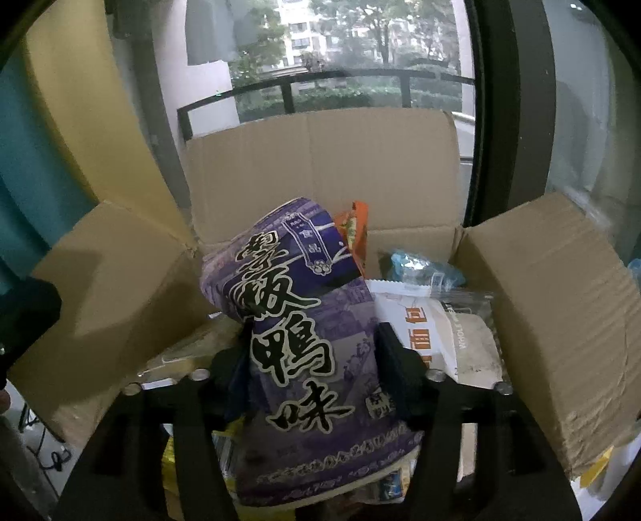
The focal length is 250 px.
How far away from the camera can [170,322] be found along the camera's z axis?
187 millimetres

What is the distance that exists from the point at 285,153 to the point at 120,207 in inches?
6.72

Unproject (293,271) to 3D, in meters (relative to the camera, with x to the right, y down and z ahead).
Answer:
(-0.010, 0.004, 0.099)

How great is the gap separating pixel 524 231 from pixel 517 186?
0.179 ft

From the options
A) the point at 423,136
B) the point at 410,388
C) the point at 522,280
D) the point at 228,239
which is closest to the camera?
the point at 410,388

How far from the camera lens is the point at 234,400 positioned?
7.0 cm

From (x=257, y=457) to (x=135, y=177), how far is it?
23.1cm

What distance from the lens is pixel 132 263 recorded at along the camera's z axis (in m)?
0.174

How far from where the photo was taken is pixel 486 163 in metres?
0.198

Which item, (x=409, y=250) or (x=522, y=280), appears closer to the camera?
(x=522, y=280)

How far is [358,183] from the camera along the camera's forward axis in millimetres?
202

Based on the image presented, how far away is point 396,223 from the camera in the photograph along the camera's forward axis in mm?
208

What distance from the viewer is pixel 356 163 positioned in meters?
0.197

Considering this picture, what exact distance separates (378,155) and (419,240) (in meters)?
0.084

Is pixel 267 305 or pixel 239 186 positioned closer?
pixel 267 305

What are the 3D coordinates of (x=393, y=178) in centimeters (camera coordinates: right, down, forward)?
(6.5, -7.2, 19.7)

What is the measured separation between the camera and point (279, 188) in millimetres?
210
